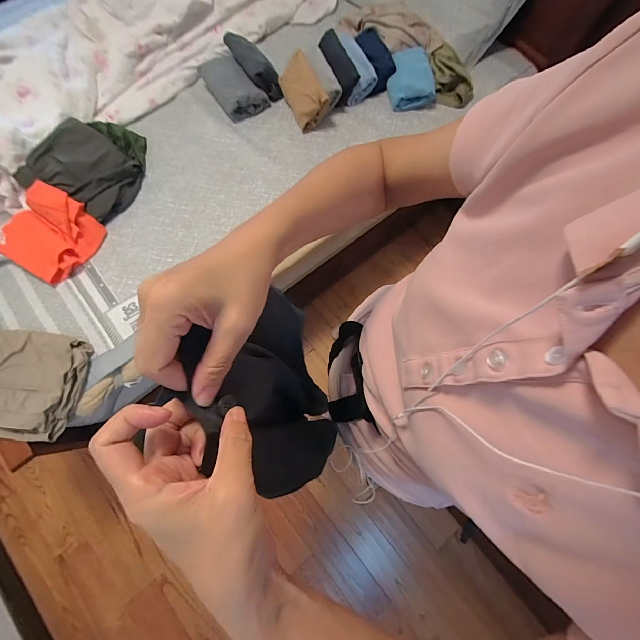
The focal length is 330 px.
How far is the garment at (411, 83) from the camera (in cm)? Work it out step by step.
Opposite edges: (411, 48), (411, 110)
True size ≈ 22.2 cm
Size in the image = 110 - 48 = 62 px
Depth = focal length * true size / size in the image = 330 * 22.2 / 62 = 118.2 cm
